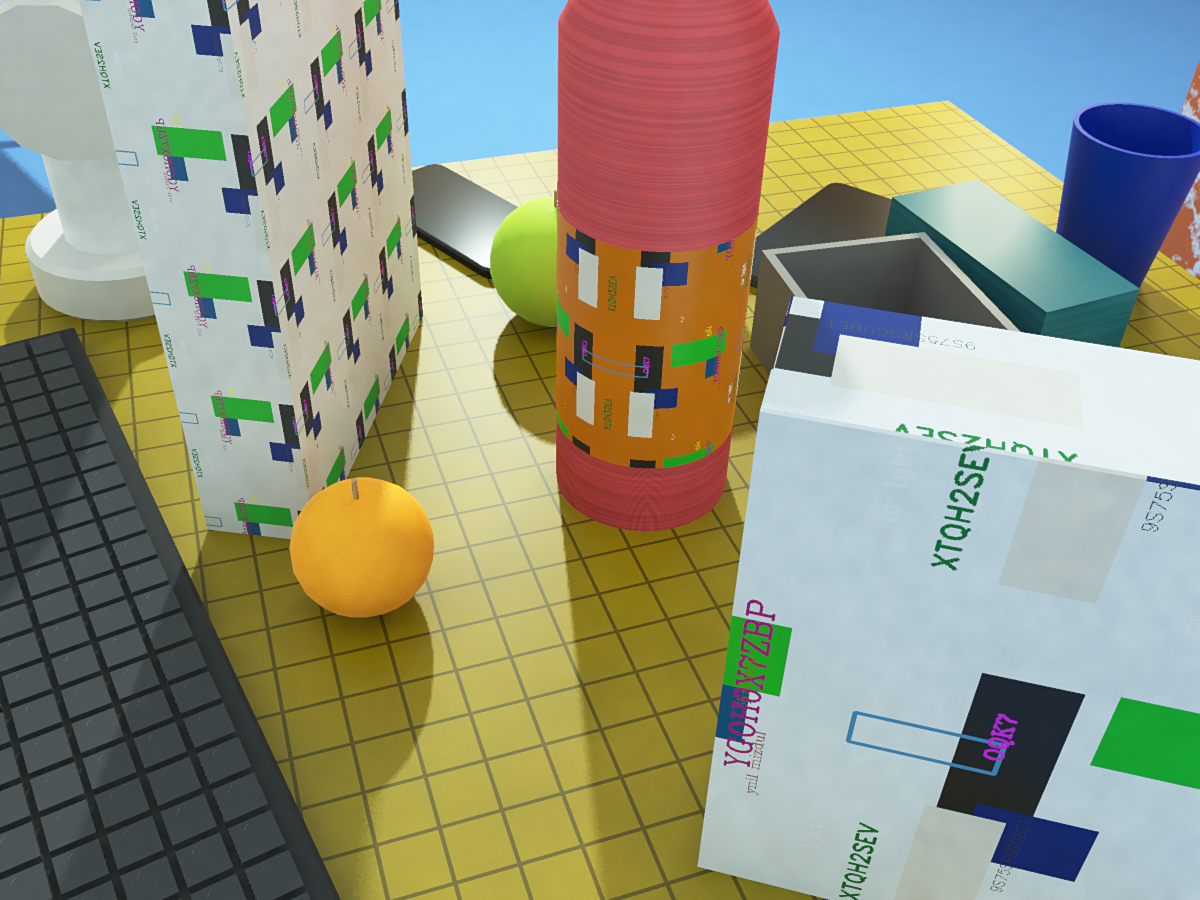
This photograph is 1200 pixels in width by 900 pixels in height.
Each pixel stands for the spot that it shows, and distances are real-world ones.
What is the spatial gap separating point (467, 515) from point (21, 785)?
22.9cm

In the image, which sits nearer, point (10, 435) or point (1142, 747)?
point (1142, 747)

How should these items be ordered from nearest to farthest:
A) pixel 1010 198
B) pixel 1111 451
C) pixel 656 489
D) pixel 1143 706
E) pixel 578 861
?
1. pixel 1111 451
2. pixel 1143 706
3. pixel 578 861
4. pixel 656 489
5. pixel 1010 198

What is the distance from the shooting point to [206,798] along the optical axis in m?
0.446

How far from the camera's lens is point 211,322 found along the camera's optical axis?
0.501 m

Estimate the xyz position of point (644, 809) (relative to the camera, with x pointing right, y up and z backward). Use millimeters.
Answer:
(17, -139, -464)

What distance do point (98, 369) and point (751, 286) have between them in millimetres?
397

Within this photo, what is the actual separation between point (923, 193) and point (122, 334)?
1.595ft

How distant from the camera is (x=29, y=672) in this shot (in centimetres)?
48.7

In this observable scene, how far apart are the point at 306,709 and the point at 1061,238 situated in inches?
19.15

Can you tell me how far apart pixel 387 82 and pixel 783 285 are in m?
0.234

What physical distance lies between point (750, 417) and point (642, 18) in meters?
0.271

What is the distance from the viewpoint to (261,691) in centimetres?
50.4

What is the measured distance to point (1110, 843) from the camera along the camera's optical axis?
378 millimetres

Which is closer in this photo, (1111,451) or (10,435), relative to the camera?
(1111,451)

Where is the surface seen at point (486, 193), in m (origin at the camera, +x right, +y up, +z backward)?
(-0.080, 0.180, -0.844)

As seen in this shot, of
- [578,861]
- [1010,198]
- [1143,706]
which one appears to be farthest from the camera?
[1010,198]

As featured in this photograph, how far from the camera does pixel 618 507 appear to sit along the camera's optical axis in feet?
1.903

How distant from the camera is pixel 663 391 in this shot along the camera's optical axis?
1.753ft

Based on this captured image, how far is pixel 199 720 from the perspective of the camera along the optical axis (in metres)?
0.470

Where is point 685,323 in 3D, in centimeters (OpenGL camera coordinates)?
(3.7, 5.4, -51.4)

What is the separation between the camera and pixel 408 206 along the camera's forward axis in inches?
26.48

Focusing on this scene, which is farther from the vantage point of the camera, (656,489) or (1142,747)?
(656,489)
